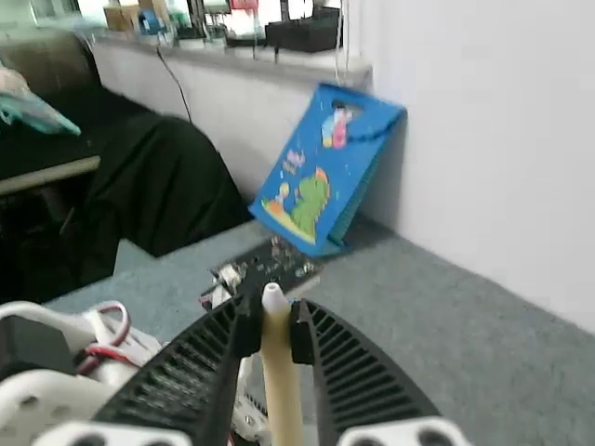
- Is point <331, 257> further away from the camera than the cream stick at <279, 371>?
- Yes.
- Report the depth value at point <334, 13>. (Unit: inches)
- 30.5 in.
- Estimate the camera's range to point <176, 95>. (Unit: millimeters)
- 1341 mm.
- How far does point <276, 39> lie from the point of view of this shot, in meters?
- 0.848 m.
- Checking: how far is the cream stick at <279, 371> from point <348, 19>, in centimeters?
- 61.7 cm.
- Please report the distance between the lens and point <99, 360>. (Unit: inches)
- 6.5 in.
